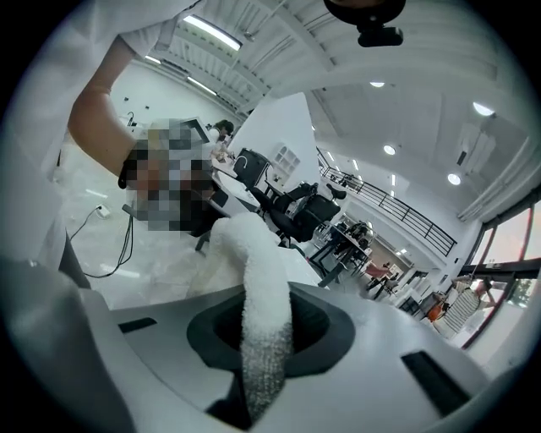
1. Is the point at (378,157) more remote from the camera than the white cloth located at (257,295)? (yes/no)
yes
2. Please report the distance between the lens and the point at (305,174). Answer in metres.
4.97 metres or so.
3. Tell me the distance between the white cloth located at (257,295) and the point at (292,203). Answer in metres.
Approximately 2.03 metres.
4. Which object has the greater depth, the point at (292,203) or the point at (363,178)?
It's the point at (363,178).
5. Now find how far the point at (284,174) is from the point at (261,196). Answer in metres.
Around 2.61 metres.
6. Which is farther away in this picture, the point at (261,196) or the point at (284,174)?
The farther one is the point at (284,174).
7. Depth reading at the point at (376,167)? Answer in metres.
Close to 4.99 metres.
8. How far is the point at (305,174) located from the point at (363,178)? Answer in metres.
Looks like 3.67 metres.
